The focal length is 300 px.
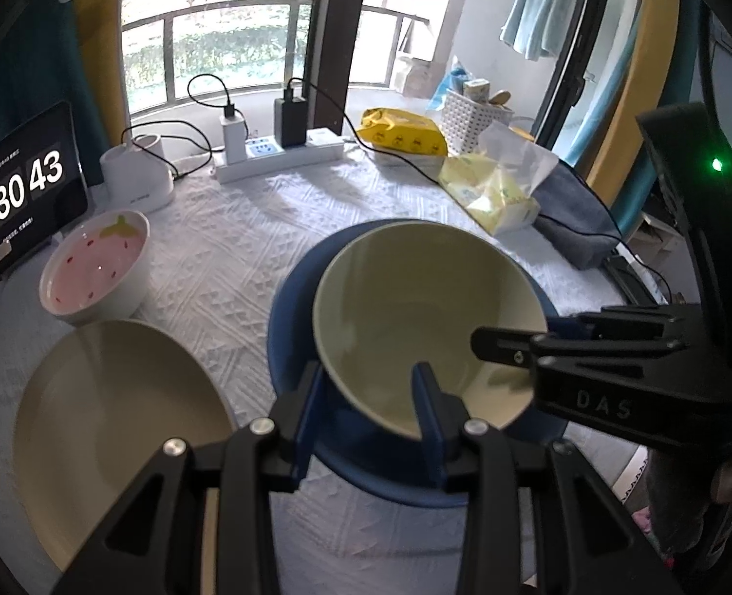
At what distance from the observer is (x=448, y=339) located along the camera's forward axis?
184 mm

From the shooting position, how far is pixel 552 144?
85.3cm

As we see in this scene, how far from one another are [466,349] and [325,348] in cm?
10.4

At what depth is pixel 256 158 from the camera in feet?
1.105

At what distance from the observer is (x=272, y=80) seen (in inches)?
57.40

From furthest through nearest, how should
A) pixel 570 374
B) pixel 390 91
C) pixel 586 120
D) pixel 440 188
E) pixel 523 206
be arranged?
pixel 390 91
pixel 586 120
pixel 440 188
pixel 523 206
pixel 570 374

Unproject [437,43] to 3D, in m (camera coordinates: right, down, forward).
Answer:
(0.502, -1.786, 1.491)

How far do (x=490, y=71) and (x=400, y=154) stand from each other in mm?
2337

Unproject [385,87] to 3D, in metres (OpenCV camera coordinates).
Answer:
(0.146, -1.560, 1.829)

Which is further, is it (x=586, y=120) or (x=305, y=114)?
(x=586, y=120)

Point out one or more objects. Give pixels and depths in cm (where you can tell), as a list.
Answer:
- blue plate [290, 299]: 14.2 cm
- cream plate [109, 421]
- cream bowl [416, 318]: 18.6 cm

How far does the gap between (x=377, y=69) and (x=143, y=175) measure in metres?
2.115

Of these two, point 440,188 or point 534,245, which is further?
point 440,188

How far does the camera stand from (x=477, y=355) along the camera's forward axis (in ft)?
0.505

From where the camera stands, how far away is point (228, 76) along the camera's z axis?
1.306 metres

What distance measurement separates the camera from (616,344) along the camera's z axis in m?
0.080

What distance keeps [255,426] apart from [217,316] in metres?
0.166

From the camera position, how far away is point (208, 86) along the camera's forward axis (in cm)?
128.4
